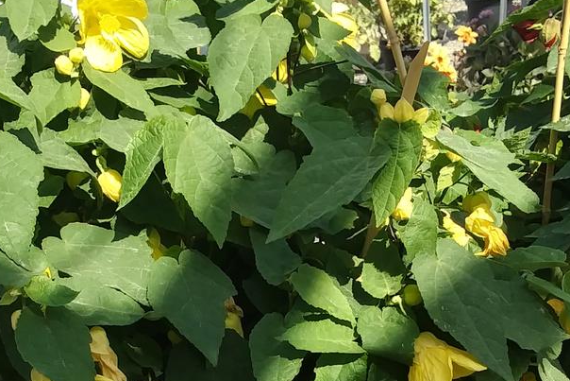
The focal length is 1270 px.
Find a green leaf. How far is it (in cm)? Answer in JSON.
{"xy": [482, 307], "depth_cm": 84.2}
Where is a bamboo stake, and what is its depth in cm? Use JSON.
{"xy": [557, 100], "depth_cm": 109.9}
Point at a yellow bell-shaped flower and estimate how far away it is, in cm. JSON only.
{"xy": [112, 26], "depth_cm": 87.2}
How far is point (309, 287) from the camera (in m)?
0.866
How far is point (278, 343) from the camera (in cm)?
87.8
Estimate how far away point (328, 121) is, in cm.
85.1
